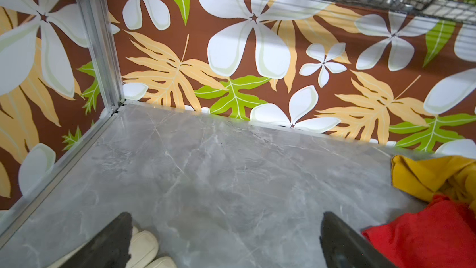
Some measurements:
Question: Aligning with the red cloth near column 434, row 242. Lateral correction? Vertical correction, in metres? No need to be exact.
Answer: 0.30 to the right; 0.19 down

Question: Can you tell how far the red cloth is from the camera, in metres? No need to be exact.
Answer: 0.27

